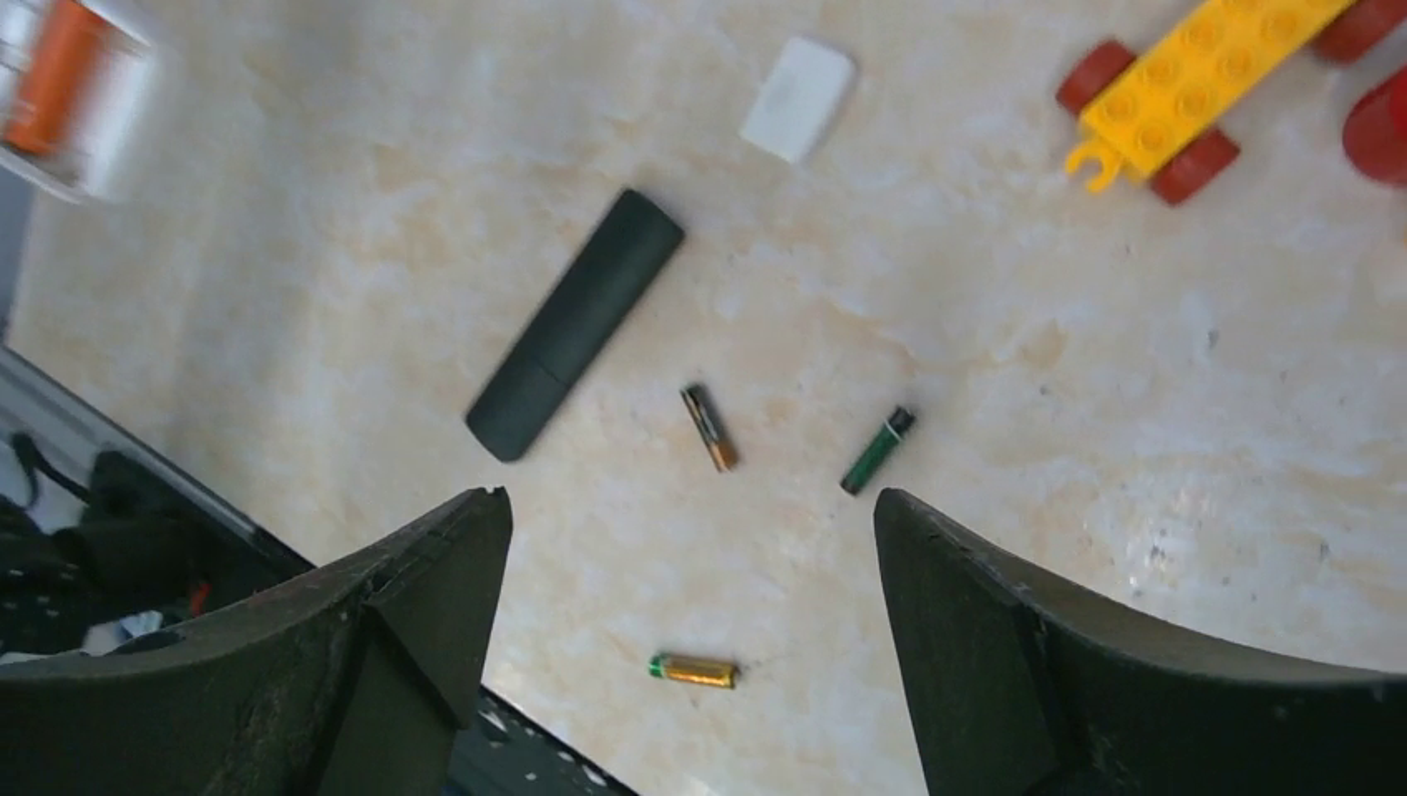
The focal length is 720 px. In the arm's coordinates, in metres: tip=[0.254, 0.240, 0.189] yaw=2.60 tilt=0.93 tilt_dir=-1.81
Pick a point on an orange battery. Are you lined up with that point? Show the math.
Orange battery: pixel (55, 78)
Where the gripper would land, going straight down: (841, 450)
Offset right in the picture: about -0.158 m
Offset up in the picture: about 0.101 m
Picture right, in the arm's axes = (cos(yaw), sin(yaw)) = (cos(2.60), sin(2.60)) = (-0.857, 0.516)
Picture up, in the arm's axes = (-sin(yaw), cos(yaw)) = (-0.516, -0.857)
Move = offset right * picture right + offset up * picture up = -0.158 * (-0.857, 0.516) + 0.101 * (-0.516, -0.857) = (0.083, -0.168) m
Target = tip + move = (0.254, 0.240) + (0.083, -0.168) = (0.337, 0.072) m
Distance to move = sqrt(0.083^2 + (-0.168)^2) = 0.187 m
Lined up (within 0.02 m)? 0.187 >= 0.02, so no
